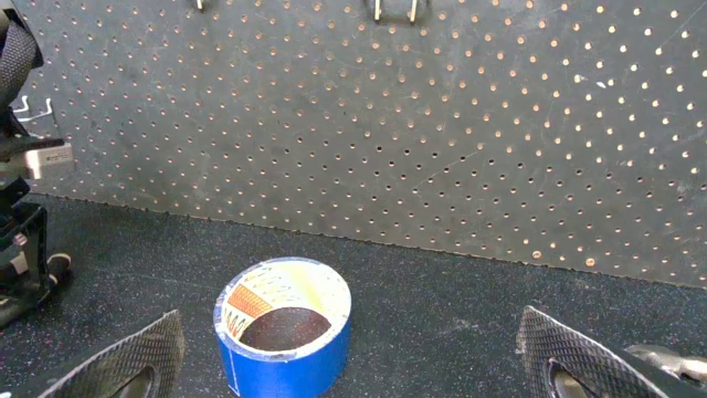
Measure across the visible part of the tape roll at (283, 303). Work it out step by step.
Real span ≈ 8.2 cm
Edge pixels: (214, 327), (348, 327)
Span in pixels = 348 − 214 = 134 px
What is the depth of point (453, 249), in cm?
37.4
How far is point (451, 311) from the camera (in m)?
0.31
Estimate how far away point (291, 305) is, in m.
0.29
